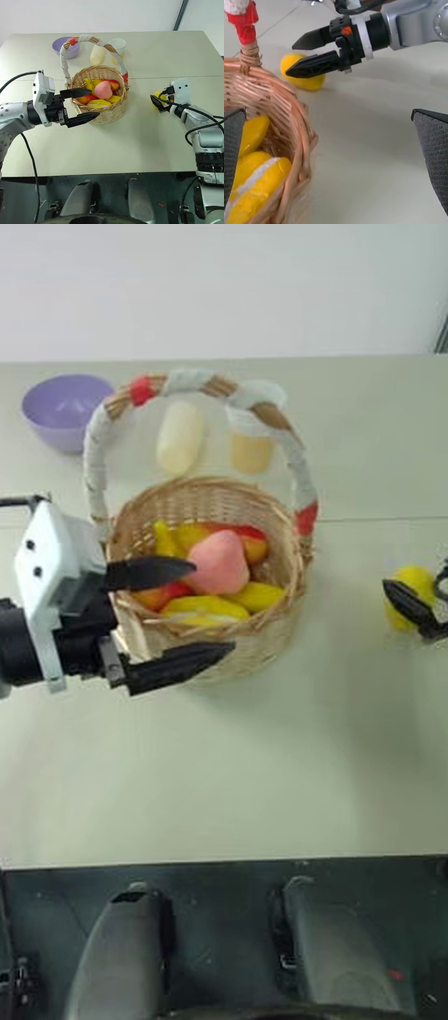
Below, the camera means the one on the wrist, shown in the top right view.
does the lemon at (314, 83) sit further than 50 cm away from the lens no
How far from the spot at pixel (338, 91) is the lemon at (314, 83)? 4.1 cm
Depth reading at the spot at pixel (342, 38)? 30.9 cm
